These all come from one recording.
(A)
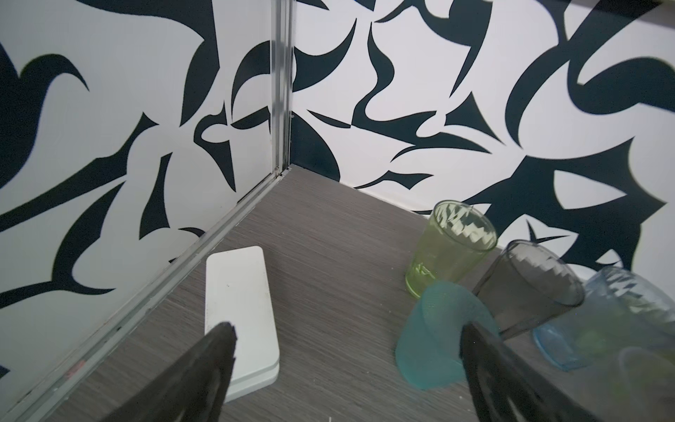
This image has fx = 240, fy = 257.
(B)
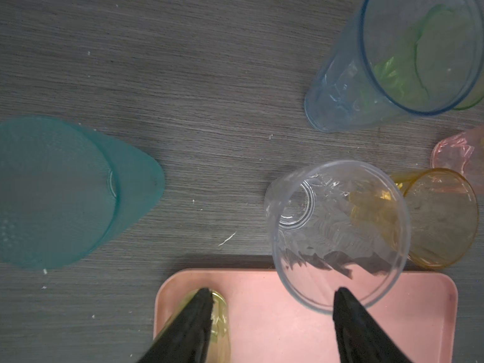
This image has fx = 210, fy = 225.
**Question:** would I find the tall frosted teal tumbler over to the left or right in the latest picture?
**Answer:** Left.

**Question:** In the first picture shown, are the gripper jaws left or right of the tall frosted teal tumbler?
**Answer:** Left.

